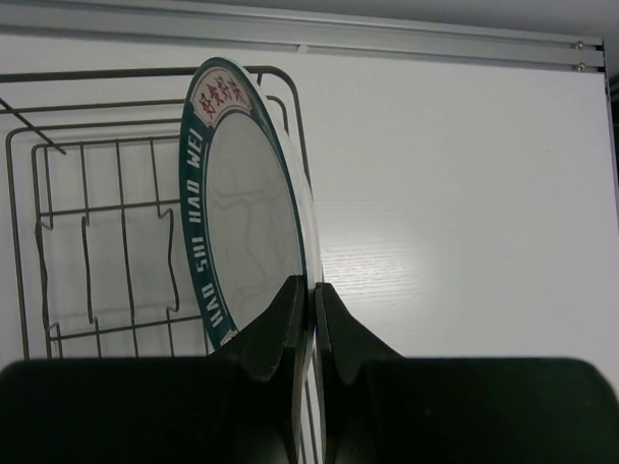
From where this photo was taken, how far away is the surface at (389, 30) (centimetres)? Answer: 46.7cm.
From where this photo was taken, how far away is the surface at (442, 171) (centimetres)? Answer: 45.3cm.
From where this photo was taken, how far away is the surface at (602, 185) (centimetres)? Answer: 49.6cm.
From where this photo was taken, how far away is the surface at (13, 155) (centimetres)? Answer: 37.2cm.
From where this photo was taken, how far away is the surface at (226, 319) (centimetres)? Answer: 24.5cm.
